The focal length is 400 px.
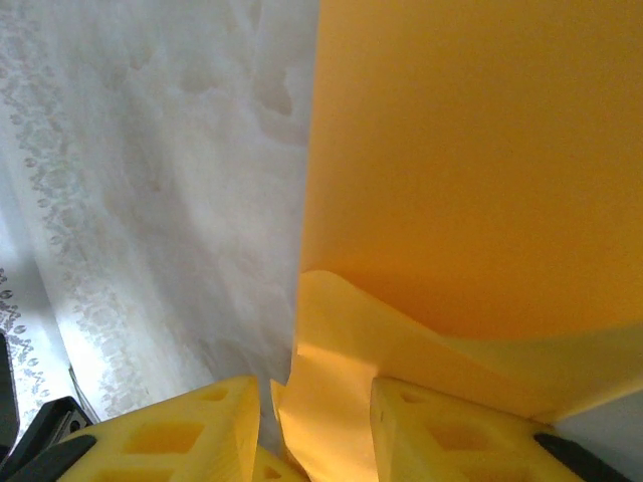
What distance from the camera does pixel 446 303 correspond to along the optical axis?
7.2 cm

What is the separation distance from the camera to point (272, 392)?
0.127 meters

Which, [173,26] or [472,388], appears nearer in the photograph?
[472,388]

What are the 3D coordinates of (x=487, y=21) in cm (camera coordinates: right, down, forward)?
(2.3, -3.1, 5.4)

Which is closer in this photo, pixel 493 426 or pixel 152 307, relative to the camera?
pixel 493 426

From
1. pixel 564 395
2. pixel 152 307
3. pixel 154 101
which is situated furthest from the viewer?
pixel 152 307

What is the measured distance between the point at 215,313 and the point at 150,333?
9.8 cm

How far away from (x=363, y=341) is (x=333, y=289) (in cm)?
1.4

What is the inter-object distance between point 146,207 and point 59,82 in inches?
4.10

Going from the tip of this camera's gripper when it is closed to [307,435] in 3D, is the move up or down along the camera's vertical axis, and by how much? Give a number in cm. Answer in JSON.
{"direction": "down", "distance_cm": 2.0}

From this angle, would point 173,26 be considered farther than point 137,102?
No

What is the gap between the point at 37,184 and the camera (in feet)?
1.147

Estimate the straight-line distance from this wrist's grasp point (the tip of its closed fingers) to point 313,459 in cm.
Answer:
3.5

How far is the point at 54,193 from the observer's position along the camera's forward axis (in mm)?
307

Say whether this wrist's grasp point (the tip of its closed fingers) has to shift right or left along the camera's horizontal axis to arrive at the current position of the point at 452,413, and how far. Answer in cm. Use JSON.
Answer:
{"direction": "right", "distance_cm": 2.3}

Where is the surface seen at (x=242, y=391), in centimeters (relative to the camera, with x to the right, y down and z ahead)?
(-1.6, 2.9, 7.9)

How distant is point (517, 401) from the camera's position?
0.068m

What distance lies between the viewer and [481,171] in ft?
0.199

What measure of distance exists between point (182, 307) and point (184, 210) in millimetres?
53

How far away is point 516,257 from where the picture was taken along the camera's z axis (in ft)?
0.199

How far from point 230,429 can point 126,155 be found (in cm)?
14.2

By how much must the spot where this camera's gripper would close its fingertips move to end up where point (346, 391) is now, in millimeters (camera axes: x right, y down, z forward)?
(5, 1, 5)

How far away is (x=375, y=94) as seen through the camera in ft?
0.232

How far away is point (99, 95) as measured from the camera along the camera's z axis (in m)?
0.172

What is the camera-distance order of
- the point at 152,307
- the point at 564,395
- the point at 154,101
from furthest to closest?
the point at 152,307 > the point at 154,101 > the point at 564,395

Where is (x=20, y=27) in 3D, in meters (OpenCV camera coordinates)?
(-0.179, -0.129, 0.233)

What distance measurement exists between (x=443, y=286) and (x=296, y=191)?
0.137ft
